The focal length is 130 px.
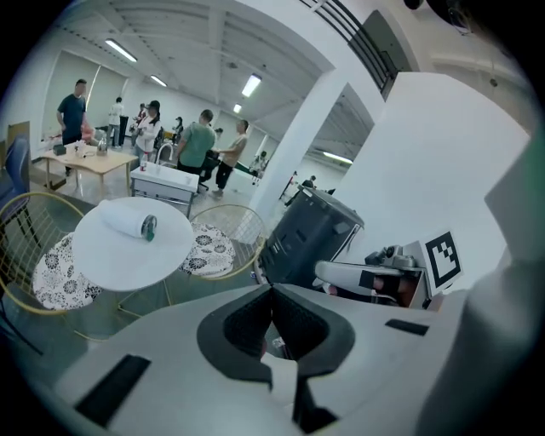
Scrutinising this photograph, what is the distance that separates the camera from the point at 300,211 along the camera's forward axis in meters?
1.07

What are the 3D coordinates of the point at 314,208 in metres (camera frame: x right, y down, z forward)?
(0.329, -0.077, 0.954)

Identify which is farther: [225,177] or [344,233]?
[225,177]

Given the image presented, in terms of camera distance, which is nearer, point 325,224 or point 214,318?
point 214,318

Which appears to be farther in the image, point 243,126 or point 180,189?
point 243,126

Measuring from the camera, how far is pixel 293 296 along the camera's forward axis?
79mm

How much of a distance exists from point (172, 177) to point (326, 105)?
1779 millimetres

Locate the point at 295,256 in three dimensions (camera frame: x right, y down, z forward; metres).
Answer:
(0.201, 0.317, 1.025)

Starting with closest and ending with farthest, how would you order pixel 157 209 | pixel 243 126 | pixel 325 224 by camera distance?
pixel 157 209 → pixel 325 224 → pixel 243 126

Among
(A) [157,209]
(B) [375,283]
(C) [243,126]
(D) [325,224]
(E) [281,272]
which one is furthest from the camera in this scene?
(C) [243,126]

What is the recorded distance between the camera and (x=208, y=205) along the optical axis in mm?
2602

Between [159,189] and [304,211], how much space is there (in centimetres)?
142.3

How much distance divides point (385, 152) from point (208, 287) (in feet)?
7.52

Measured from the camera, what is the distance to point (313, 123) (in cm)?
109.9

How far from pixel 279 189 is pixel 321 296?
4.526 ft

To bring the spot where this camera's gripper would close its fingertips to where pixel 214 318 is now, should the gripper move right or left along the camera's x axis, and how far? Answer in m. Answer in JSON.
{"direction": "left", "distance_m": 0.037}

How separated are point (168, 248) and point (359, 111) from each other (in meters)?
2.42

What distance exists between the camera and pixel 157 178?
98.1 cm

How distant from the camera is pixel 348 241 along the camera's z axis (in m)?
0.99

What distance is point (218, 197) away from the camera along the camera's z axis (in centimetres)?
309.7

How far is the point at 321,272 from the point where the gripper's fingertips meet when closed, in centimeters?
6.7

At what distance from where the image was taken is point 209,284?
959 mm

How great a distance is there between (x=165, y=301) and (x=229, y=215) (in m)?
2.10

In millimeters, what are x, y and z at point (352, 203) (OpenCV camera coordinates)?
(956, -181, 1381)

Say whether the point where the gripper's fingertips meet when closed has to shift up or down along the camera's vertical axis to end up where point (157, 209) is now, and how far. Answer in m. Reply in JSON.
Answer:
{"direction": "up", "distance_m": 0.098}

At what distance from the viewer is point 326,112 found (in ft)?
3.48

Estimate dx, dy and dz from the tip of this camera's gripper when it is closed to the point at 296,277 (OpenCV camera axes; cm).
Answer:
(21.1, 45.9, 94.2)
